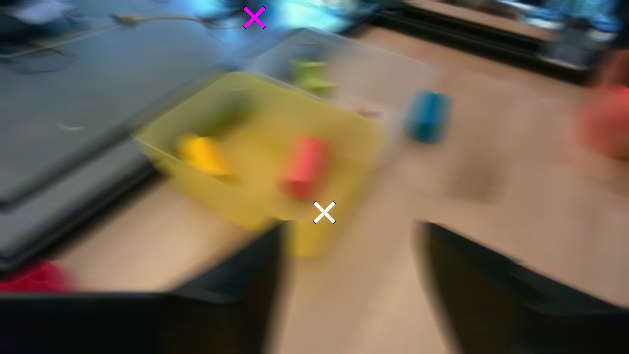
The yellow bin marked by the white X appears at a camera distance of 23.1 cm.
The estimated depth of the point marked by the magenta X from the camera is 259.8 cm.
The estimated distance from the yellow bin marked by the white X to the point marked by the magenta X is 278.1 cm.
